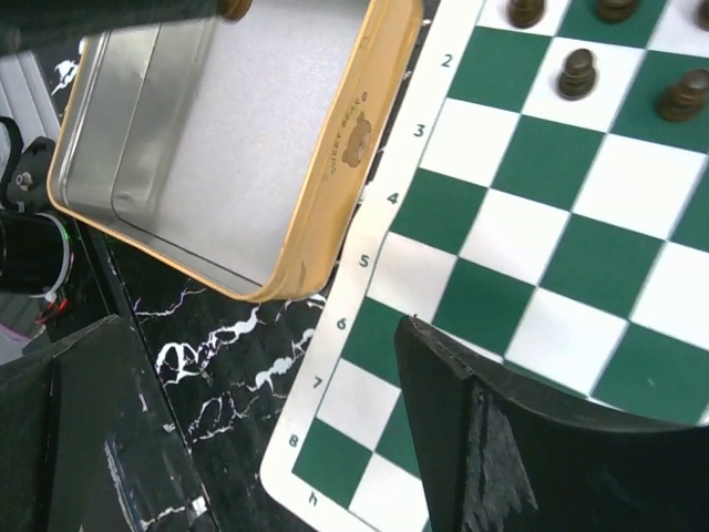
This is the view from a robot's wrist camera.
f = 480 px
Q1. What's the forward offset of the board seen at <552, 227> from the fingertips along the tool axis in centimeters? Answer in JSON.
A1. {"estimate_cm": 7.0}

Q2. find the forward offset of the toppled pawn seen at <682, 100> from the fingertips along the approach axis
Answer in centimeters. Answer in JSON.
A2. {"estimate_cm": 8.2}

Q3. The board seen at <552, 227> sits on which side of the fingers, left or right? Answer in JSON.
A3. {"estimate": "right"}

Q4. Looking at the image, how far left or right of the fingertips is the toppled pawn seen at <682, 100> in centimeters? Answer in JSON. Positive means right.
A4. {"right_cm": 16.1}

